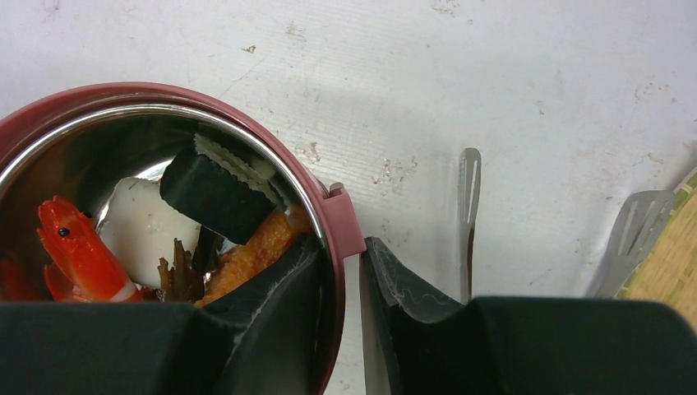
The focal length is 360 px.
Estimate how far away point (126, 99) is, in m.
0.13
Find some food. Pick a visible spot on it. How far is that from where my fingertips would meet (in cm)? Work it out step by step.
Where the fingertips would meet: at (338, 240), depth ≈ 14.9 cm
Food: at (141, 226), depth ≈ 14.9 cm
Forward = object depth - fingertip depth = 14.9 - 14.9 = 0.0 cm
Right of the fingertips ≈ -8.3 cm
Down from the fingertips ≈ -0.6 cm
Total distance = √(forward² + right² + down²) = √(0.0² + (-8.3)² + (-0.6)²) = 8.3 cm
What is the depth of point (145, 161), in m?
0.16
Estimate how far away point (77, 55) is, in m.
0.28
